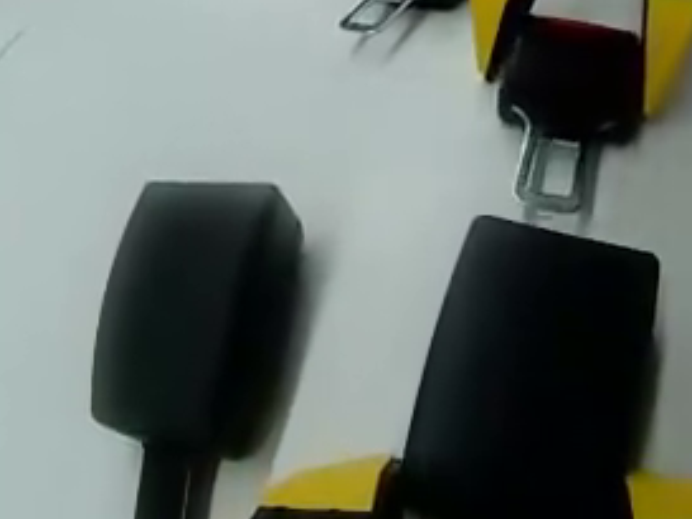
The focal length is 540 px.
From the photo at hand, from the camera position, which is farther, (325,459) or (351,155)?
(351,155)

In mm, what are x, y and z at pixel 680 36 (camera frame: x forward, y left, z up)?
(153, -115, 80)

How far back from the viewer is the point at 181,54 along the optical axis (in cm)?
25.6

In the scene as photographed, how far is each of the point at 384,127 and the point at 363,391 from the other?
0.327 feet

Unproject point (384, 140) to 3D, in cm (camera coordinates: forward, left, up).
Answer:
(19.2, -1.3, 4.3)

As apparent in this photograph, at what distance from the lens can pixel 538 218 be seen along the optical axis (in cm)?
16.0

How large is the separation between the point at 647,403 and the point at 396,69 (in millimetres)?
161

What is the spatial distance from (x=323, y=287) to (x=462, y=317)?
5.5 cm

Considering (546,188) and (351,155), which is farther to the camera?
(351,155)

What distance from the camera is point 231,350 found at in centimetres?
13.3

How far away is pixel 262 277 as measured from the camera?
0.472 feet

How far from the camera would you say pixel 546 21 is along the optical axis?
18.3 centimetres

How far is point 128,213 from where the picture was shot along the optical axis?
198 mm

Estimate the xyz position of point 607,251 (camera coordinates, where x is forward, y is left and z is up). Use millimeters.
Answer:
(114, -60, 1)

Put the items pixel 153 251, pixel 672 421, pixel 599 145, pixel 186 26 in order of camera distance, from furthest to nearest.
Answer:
pixel 186 26 > pixel 599 145 > pixel 153 251 > pixel 672 421

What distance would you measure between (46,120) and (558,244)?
0.860 ft

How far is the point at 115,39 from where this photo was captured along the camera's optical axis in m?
0.28

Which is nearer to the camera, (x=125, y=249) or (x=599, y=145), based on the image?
(x=125, y=249)

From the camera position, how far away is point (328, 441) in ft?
0.45

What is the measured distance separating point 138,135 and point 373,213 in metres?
0.12

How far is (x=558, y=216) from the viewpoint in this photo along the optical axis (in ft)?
0.52

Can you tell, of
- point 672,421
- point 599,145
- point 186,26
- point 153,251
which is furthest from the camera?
point 186,26

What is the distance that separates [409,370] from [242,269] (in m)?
0.05
